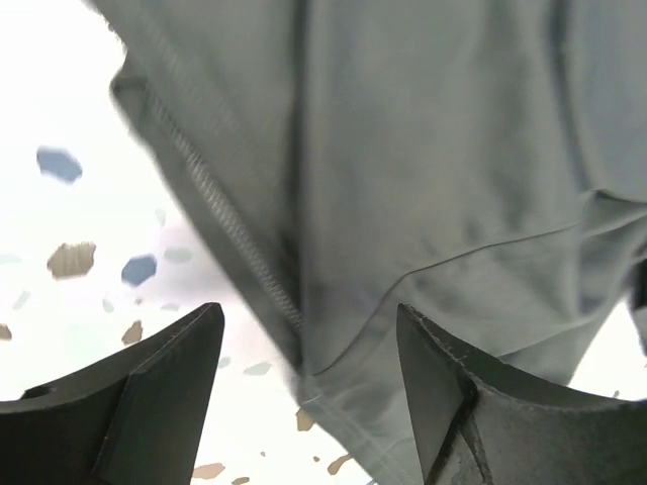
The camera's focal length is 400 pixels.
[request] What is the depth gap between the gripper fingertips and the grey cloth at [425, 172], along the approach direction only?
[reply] 79 mm
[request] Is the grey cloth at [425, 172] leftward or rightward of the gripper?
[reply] Right
